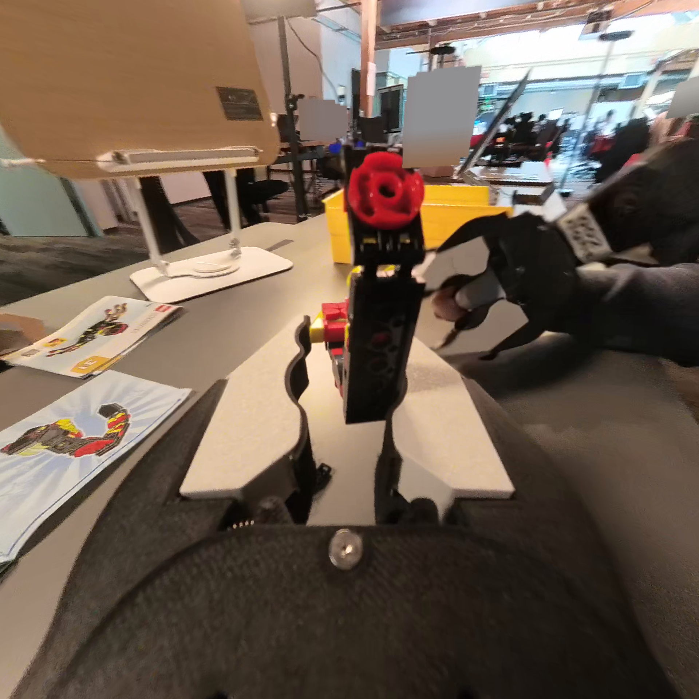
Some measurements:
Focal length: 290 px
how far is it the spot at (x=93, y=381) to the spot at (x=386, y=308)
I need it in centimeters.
32.0 cm.
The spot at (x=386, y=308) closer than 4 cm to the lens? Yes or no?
No.
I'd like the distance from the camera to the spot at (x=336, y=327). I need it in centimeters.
12.0 cm.
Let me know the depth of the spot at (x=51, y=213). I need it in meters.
3.205 m.
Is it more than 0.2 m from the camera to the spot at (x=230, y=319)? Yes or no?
Yes.
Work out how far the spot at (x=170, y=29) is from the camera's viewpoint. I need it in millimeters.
365 mm.
